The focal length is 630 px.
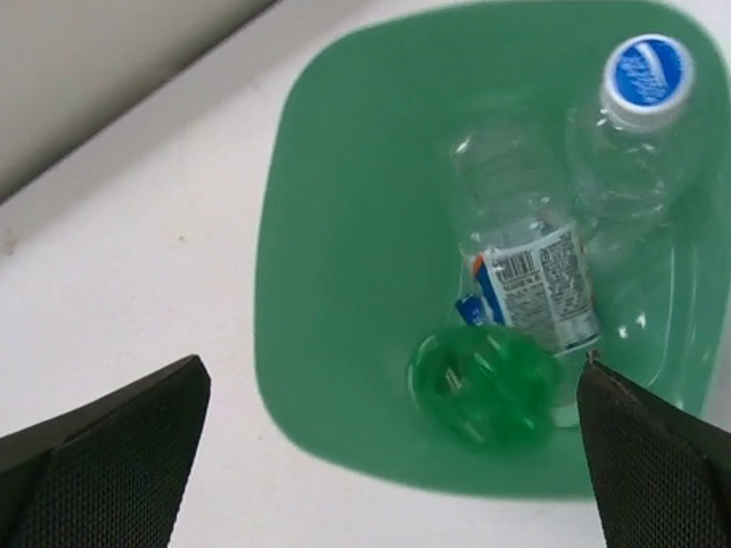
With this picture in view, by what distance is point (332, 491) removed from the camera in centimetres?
56.4

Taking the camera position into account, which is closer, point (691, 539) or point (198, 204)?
point (691, 539)

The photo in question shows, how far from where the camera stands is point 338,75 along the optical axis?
31.3cm

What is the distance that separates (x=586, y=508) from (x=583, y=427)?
14.95 inches

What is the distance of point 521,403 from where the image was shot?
27.6cm

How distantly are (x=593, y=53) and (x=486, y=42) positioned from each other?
0.162 ft

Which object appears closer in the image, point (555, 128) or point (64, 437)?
point (64, 437)

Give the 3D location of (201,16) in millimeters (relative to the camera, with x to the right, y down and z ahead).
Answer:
(-162, -255, 643)

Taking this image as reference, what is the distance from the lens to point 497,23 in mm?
276

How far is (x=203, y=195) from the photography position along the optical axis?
0.662 metres

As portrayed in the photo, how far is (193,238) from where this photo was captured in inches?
26.06

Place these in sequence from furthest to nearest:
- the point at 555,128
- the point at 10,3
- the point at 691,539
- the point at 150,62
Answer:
the point at 150,62
the point at 10,3
the point at 555,128
the point at 691,539

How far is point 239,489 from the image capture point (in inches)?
23.95

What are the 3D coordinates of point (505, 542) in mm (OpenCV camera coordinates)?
(114, 219, 491)

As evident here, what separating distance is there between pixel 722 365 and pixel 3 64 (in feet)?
2.231

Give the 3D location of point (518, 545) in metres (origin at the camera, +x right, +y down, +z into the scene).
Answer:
(0.124, 0.220, 0.486)

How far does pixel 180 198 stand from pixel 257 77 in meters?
0.149

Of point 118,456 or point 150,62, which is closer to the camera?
point 118,456

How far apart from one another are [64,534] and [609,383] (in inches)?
3.96

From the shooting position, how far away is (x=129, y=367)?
26.94 inches

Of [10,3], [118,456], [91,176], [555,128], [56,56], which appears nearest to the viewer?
[118,456]

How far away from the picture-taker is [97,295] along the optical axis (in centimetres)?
71.4

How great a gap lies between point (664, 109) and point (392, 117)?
158 mm
